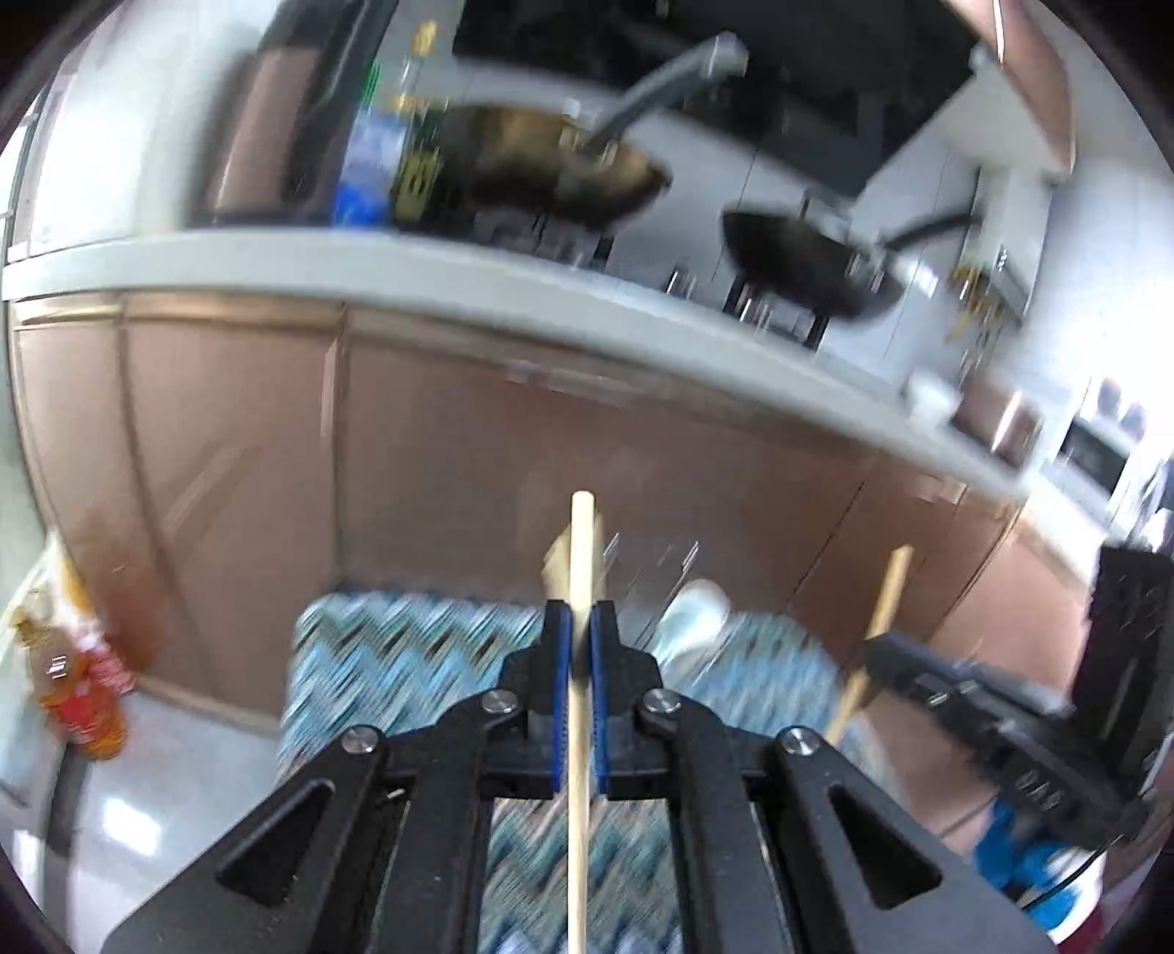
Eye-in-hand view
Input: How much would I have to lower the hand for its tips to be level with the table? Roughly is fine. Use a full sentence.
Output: The tool tip's height over the table is 273 mm.
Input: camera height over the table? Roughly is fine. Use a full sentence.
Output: The lens's height over the table is 369 mm.
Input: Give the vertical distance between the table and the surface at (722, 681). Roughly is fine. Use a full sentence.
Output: Relative to the table, the height of the surface at (722, 681) is 0 mm.
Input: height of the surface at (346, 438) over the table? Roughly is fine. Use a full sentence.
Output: The surface at (346, 438) is 178 mm above the table.
